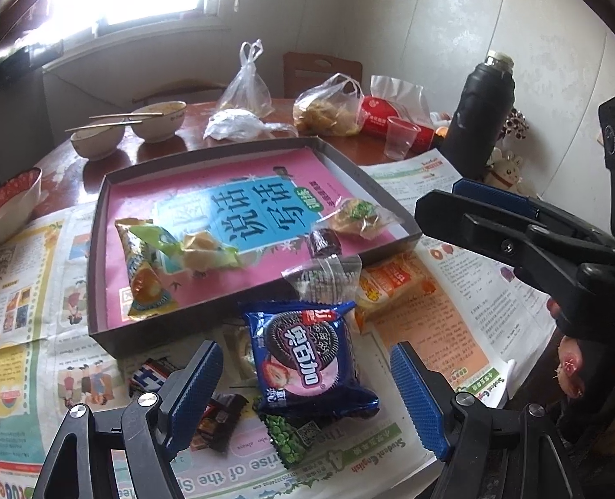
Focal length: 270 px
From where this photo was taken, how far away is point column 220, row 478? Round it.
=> 0.11 m
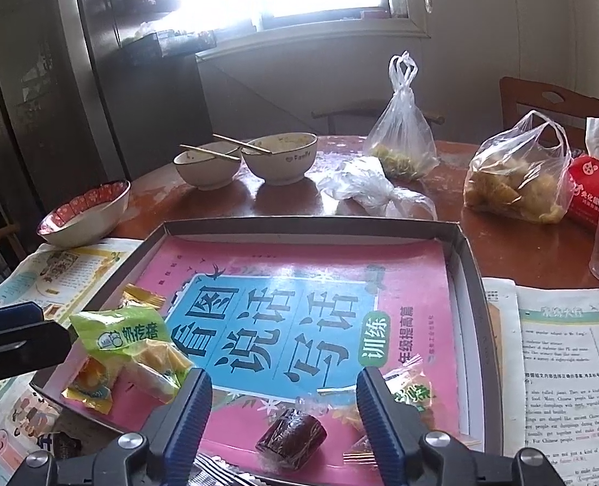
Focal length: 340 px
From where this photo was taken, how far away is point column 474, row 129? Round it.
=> 1.12 m
